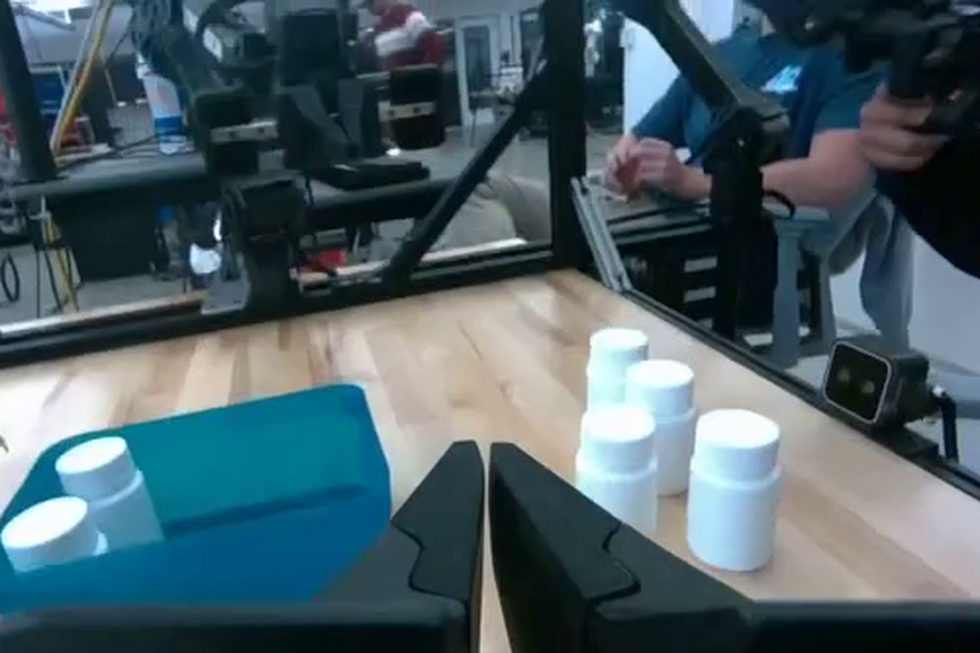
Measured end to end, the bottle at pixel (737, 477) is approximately 8 cm.
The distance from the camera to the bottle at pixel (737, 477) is 29 cm.
